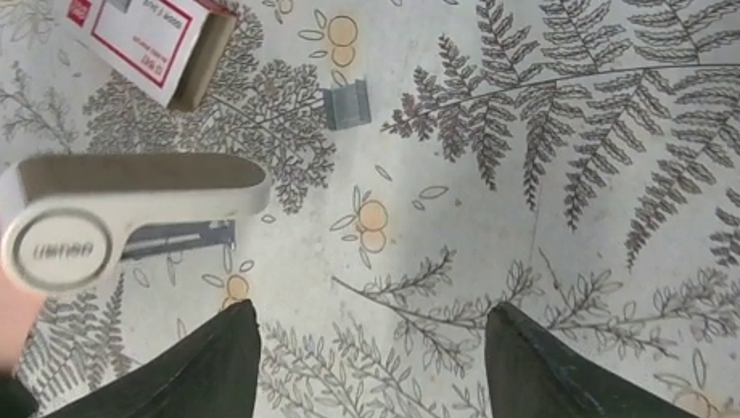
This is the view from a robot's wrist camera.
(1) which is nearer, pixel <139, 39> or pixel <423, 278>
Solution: pixel <423, 278>
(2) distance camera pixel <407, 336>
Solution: roughly 216 millimeters
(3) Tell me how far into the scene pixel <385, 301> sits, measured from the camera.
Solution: roughly 220 millimeters
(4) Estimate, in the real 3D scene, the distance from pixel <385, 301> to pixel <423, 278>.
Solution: roughly 16 millimeters
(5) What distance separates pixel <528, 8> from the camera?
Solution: roughly 196 millimeters
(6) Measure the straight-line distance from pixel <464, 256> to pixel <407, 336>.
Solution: roughly 32 millimeters
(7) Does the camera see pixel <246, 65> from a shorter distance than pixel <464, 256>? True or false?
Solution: false
